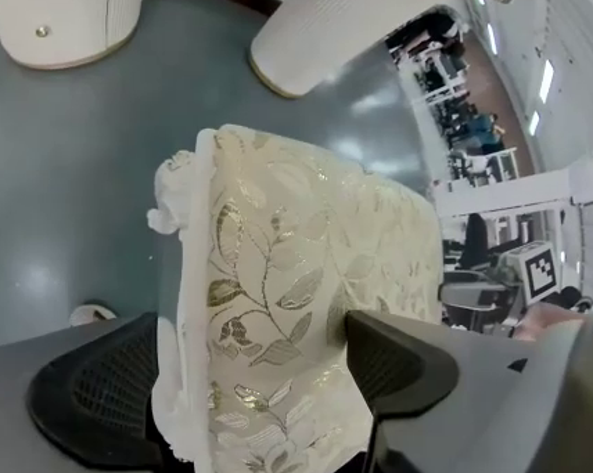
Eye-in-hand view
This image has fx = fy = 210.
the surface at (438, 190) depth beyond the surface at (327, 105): 1.093 m
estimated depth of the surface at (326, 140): 0.808 m
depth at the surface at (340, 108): 0.923 m
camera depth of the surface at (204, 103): 0.462 m
